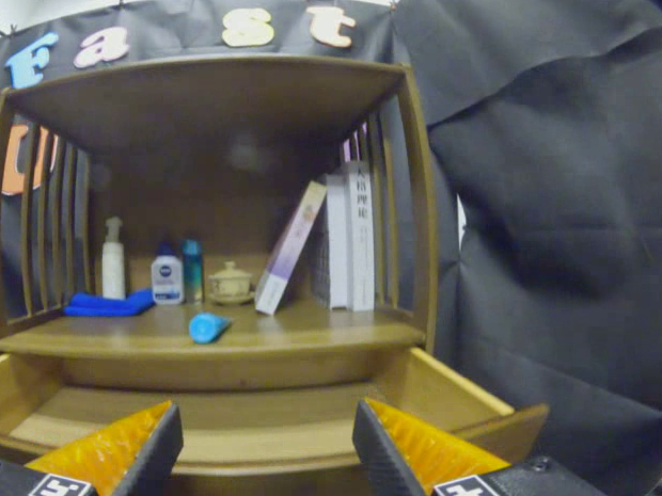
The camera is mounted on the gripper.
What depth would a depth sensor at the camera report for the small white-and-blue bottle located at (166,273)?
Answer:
59.1 cm
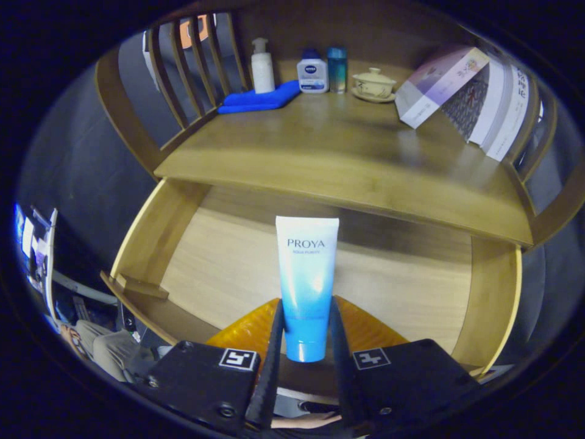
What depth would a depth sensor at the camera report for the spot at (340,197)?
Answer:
16.9 cm
